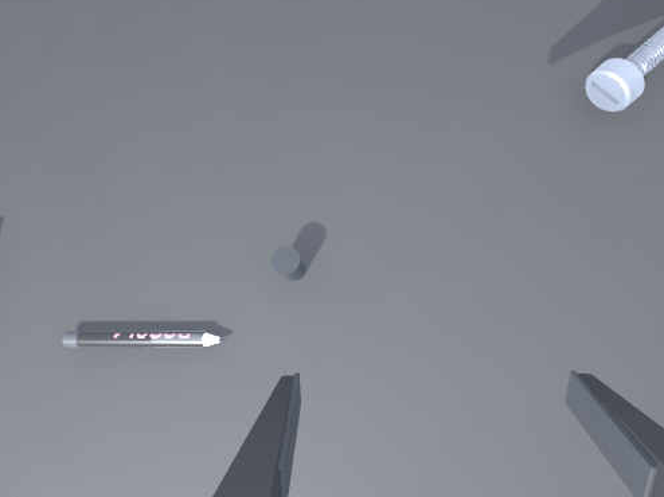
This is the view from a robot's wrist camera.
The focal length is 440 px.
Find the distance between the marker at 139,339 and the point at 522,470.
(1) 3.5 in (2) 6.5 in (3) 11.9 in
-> (3)
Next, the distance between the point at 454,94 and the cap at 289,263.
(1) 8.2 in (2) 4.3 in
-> (1)
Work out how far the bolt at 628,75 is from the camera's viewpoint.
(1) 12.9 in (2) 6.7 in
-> (1)
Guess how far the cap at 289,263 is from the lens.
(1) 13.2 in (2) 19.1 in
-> (1)
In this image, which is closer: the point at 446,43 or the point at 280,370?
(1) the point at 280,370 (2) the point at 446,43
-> (1)
